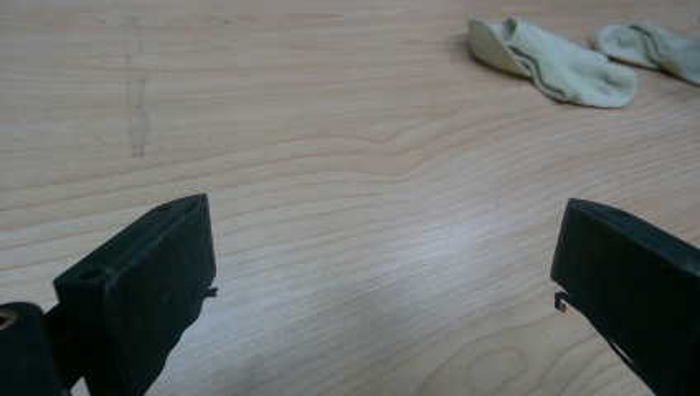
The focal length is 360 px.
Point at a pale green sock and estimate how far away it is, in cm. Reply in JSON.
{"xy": [572, 73], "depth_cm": 26.9}
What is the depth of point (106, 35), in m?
0.23
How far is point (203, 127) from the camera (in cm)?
18.5
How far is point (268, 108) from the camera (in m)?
0.20
